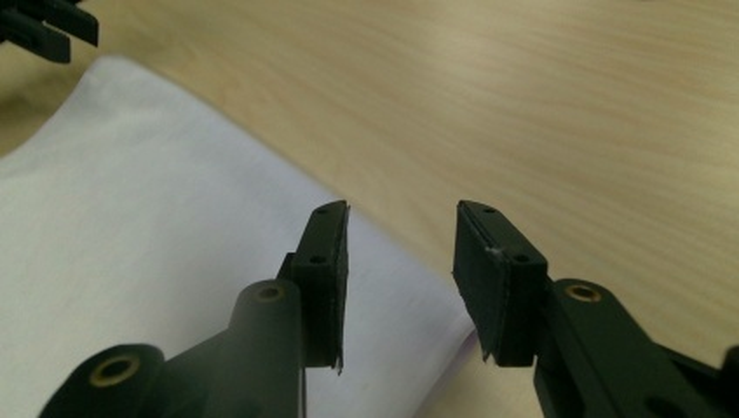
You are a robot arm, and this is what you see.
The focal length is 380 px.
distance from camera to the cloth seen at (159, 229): 23 cm
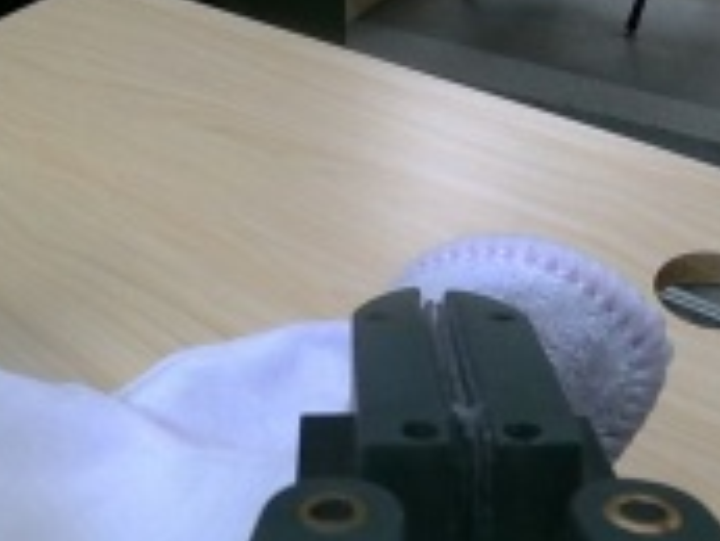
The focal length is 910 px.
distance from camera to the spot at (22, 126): 55 cm
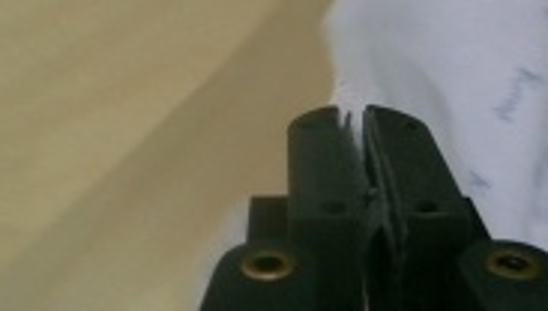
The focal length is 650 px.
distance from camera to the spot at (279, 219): 9 cm
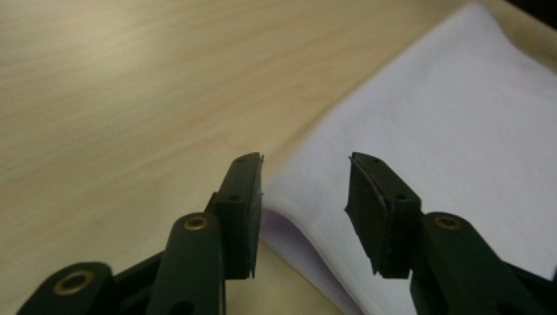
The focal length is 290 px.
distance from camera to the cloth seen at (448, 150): 21 cm
